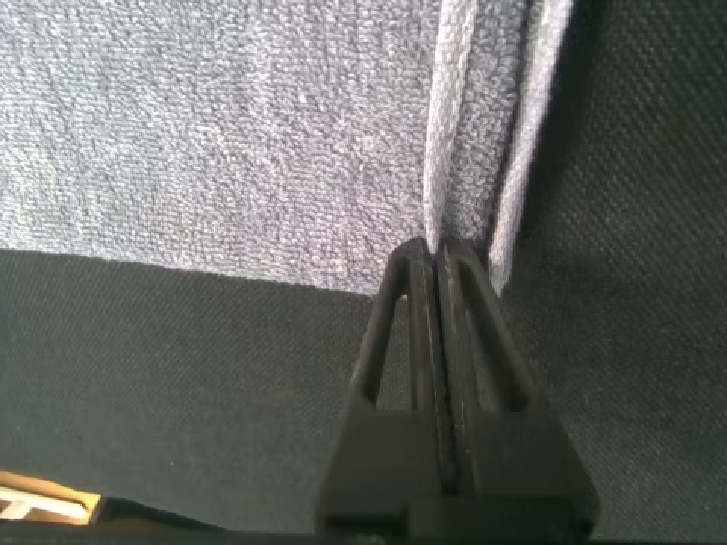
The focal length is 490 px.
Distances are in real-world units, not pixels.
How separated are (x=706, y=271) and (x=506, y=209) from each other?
0.051m

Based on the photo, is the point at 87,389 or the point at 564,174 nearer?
the point at 564,174

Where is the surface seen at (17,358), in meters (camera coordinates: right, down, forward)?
(-0.161, 0.040, 0.236)

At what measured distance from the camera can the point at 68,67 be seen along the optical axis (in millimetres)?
138

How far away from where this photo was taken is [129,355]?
8.14 inches

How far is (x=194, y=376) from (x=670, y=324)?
0.168m

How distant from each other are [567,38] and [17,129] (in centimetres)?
15.8

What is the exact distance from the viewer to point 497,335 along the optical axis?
0.302 feet

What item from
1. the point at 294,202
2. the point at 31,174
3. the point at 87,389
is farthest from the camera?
the point at 87,389

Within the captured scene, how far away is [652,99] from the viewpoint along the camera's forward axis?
10.2cm

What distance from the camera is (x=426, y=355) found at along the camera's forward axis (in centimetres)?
9.1

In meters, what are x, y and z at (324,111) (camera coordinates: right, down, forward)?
(-0.009, -0.039, 0.122)

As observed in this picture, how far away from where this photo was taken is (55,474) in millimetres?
281

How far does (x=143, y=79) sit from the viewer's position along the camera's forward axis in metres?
0.133

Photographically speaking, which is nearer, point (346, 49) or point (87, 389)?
point (346, 49)

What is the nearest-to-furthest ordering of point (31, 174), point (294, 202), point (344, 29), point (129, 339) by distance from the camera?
1. point (344, 29)
2. point (294, 202)
3. point (31, 174)
4. point (129, 339)

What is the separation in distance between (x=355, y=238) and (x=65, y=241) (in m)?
0.105

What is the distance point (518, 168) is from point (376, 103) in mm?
37

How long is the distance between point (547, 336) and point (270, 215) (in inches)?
3.39

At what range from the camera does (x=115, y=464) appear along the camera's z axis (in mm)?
253

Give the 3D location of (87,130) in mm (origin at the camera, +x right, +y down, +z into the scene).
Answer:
(-80, -41, 147)

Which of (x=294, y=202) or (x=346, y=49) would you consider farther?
(x=294, y=202)

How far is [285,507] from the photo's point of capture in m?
0.222
